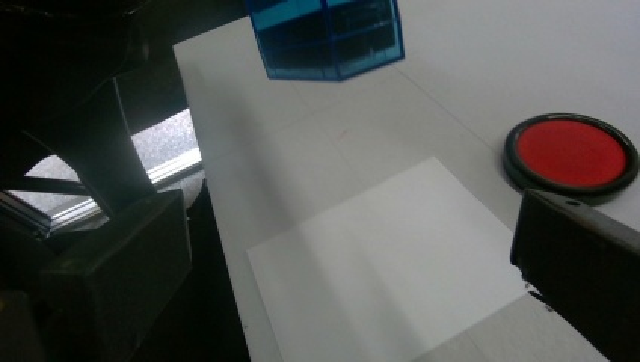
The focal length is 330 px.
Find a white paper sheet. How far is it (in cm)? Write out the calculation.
Position in the image: (390, 272)
Edge pixels: (275, 332), (498, 221)
Span in the image = sqrt((498 - 275)^2 + (332 - 221)^2) = 249 px
Real span: about 14.6 cm
Depth = focal length * real span / span in the image = 330 * 14.6 / 249 = 19.3 cm
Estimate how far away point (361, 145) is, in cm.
25.8
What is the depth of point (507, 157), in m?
0.209
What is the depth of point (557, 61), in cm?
26.8
